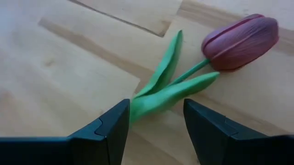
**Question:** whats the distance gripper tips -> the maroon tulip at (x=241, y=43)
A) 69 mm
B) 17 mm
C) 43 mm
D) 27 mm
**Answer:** A)

